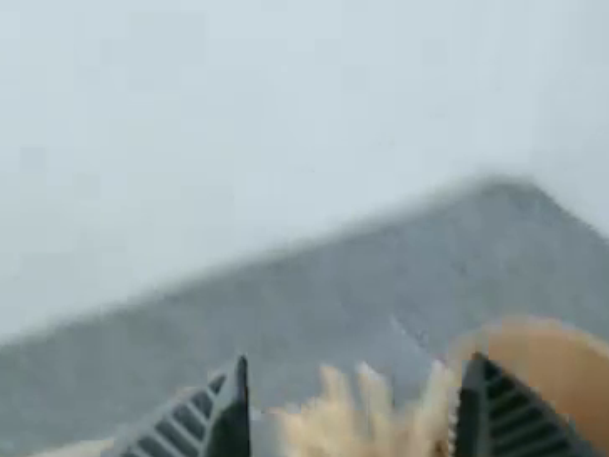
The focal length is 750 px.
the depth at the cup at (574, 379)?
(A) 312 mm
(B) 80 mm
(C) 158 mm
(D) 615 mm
A

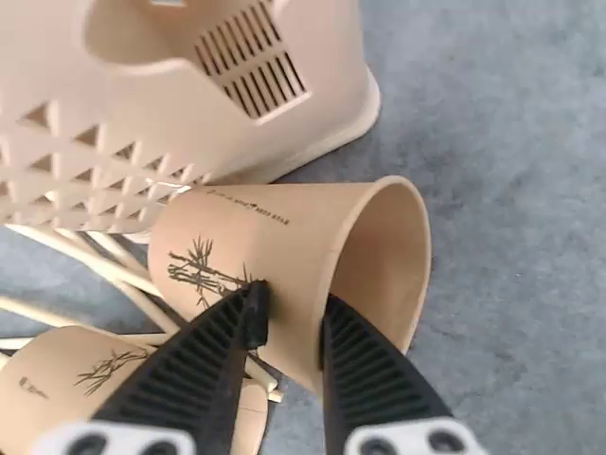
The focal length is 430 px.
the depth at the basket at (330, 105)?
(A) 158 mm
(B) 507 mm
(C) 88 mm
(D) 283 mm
A

